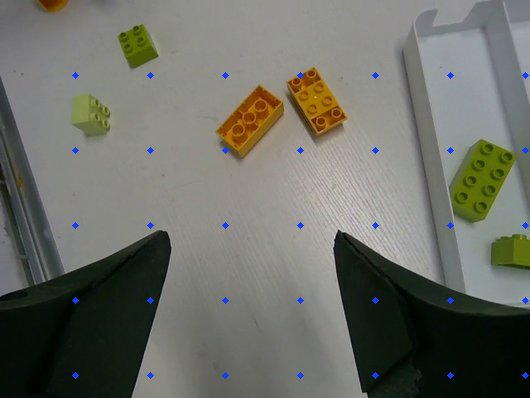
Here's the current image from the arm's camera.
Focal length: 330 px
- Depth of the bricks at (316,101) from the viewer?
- 0.306 m.
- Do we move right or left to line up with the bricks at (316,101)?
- Right.
